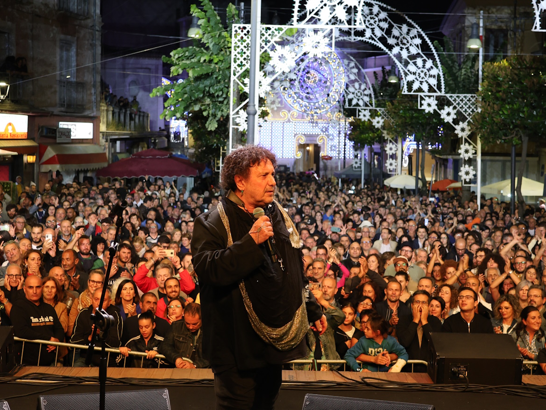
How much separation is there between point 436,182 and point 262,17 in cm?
2541

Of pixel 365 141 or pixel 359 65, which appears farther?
pixel 365 141

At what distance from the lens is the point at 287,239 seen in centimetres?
406

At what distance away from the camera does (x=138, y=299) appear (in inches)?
315

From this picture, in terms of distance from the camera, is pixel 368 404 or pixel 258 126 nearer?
pixel 368 404

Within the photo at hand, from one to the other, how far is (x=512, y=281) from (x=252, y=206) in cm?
698

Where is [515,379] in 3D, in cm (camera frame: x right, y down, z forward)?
(195, 140, 582)

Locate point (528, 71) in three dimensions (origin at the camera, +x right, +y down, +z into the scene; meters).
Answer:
(7.50, -3.92, 21.28)

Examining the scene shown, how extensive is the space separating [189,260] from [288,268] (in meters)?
6.09

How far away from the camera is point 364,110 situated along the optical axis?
30453mm

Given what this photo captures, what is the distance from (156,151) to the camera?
26.3 metres

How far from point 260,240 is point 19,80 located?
26.3 metres

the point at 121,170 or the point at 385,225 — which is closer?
the point at 385,225

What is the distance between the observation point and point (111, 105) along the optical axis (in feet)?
124

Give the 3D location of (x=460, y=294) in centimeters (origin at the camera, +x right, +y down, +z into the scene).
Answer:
(196, 94, 757)

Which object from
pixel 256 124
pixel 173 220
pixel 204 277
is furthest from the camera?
pixel 173 220

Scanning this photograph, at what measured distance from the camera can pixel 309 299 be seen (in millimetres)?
4234

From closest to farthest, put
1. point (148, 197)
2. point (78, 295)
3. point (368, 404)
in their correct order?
point (368, 404) < point (78, 295) < point (148, 197)

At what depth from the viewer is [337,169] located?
62.9 meters

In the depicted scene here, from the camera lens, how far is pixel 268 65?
16.2 m

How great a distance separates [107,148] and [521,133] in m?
22.8

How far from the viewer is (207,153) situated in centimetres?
2670

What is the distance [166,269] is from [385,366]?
3077mm
